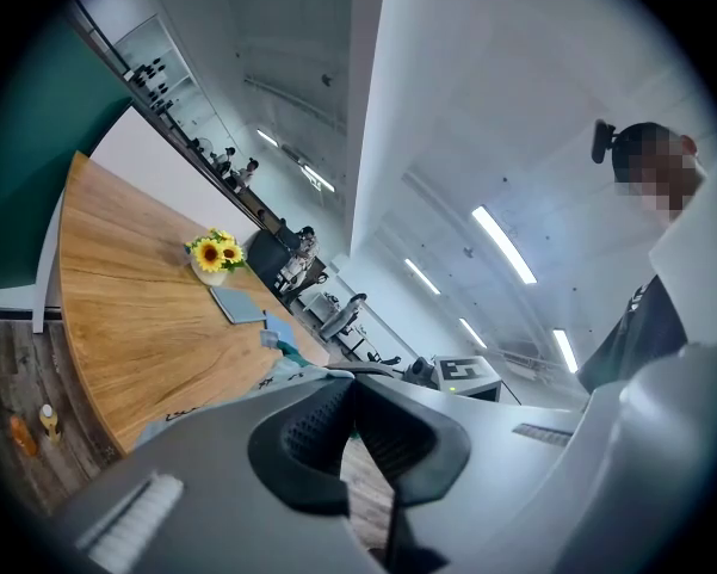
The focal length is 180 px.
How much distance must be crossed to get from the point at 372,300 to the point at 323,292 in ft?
4.667

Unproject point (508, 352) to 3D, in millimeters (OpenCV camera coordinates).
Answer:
(4032, 1767, 3871)

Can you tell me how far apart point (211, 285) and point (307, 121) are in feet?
14.826

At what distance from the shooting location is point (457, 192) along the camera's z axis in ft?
7.981

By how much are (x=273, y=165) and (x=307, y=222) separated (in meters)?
2.414

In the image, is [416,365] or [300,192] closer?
[416,365]

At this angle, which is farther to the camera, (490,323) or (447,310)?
(447,310)

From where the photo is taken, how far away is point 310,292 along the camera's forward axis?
505.3 centimetres

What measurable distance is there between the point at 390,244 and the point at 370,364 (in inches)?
199.72

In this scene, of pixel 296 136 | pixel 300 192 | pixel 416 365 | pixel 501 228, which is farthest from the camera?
pixel 300 192

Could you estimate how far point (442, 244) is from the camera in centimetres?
356.5

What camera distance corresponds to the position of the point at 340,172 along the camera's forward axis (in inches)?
152.33

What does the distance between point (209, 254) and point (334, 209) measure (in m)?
5.159

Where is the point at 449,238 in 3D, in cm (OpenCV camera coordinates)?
(180.5, -97.3, 330.5)

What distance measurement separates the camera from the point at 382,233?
4.980 metres

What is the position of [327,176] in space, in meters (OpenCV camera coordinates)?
(-0.827, -2.988, 4.349)

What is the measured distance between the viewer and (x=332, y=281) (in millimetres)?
5168

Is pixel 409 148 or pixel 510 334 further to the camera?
pixel 510 334

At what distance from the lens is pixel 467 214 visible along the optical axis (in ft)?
8.485

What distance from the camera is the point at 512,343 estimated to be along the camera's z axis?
3.862 metres

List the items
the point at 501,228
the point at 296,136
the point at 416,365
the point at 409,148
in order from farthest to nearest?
the point at 296,136
the point at 409,148
the point at 501,228
the point at 416,365

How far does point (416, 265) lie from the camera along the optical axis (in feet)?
15.482

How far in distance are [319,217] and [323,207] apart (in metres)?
0.375
